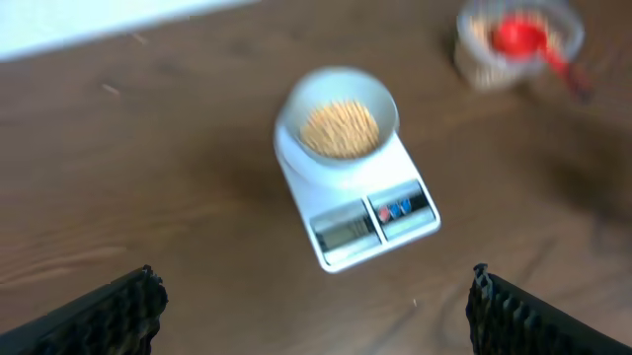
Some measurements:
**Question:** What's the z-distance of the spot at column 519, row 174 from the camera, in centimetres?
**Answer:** 42.1 centimetres

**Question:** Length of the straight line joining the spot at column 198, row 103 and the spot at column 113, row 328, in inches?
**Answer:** 16.2 inches

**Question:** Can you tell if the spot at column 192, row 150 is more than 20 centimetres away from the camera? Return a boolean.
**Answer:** True

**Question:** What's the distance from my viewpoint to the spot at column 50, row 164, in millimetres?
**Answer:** 400 millimetres

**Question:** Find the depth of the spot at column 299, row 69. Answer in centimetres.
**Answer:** 47.4 centimetres

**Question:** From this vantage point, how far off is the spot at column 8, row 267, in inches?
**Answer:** 13.8 inches

